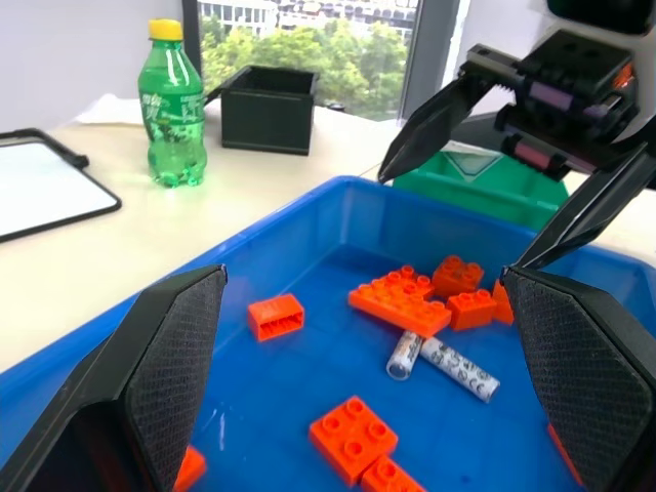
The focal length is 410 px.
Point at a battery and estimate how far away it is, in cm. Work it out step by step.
Pixel: (436, 353)
Edge pixels: (423, 343), (494, 393)
Size in the image = sqrt((494 - 423)^2 + (393 - 343)^2) = 87 px
True size ≈ 4.6 cm
Distance from the camera = focal length * true size / size in the image = 410 * 4.6 / 87 = 21.7 cm
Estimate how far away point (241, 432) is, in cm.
19.1
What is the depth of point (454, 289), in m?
0.286
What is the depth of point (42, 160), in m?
0.436
